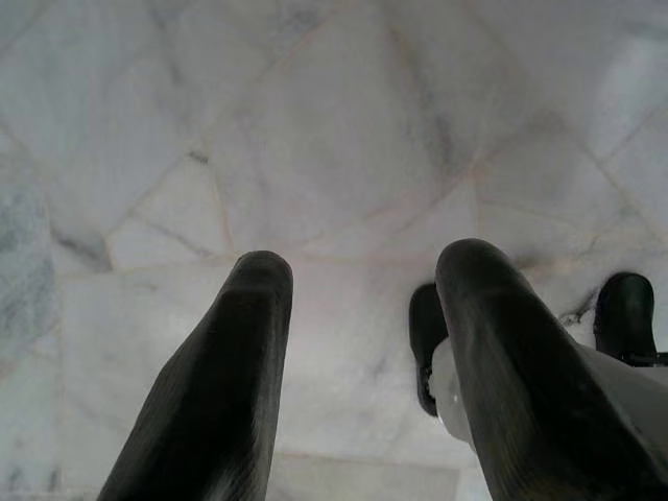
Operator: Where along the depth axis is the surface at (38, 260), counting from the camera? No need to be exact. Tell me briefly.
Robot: The camera sees the surface at (38, 260) at a depth of 27in.
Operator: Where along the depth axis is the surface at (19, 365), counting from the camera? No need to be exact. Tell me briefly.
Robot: The camera sees the surface at (19, 365) at a depth of 27in.
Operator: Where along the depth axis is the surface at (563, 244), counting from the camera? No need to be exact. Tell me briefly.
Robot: The camera sees the surface at (563, 244) at a depth of 24in.
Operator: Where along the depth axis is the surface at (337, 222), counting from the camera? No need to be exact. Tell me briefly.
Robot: The camera sees the surface at (337, 222) at a depth of 25in.
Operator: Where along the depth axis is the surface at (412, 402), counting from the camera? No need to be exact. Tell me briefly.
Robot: The camera sees the surface at (412, 402) at a depth of 25in.
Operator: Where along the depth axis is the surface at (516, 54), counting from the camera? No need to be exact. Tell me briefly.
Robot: The camera sees the surface at (516, 54) at a depth of 24in.
